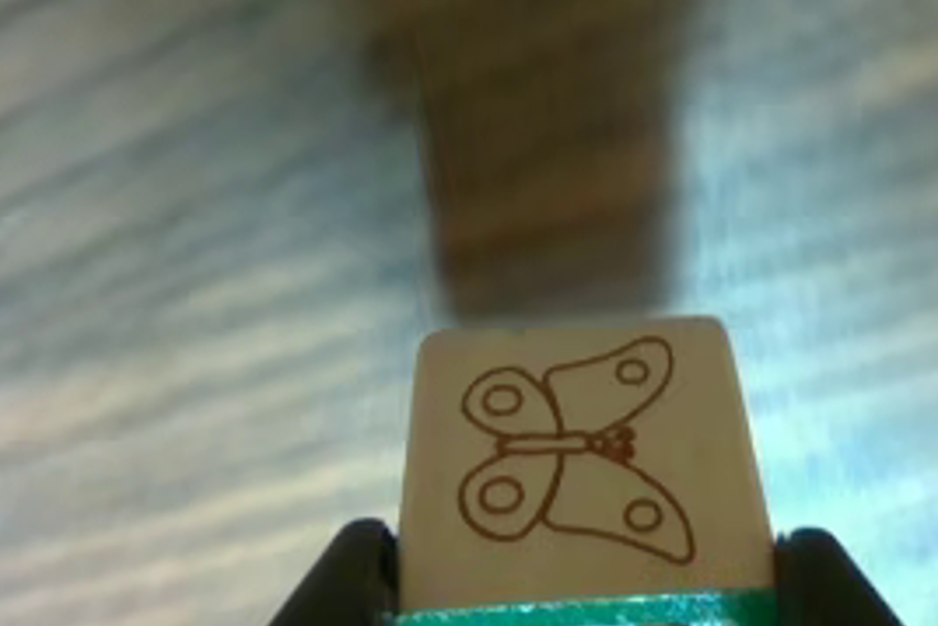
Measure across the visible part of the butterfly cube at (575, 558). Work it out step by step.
Actual size ≈ 2.8 cm
Edges: (401, 568), (772, 547)
Size in the image = √((772 - 401)² + (568 - 547)²) = 372 px
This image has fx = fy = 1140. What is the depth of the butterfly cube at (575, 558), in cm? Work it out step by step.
Depth = focal length × actual size / size in the image = 1140 × 2.8 / 372 = 8.6 cm
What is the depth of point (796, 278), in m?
0.13
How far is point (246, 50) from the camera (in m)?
0.11
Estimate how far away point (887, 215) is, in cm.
12.5
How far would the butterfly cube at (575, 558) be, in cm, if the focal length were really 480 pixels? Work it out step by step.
Depth = focal length × actual size / size in the image = 480 × 2.8 / 372 = 3.6 cm
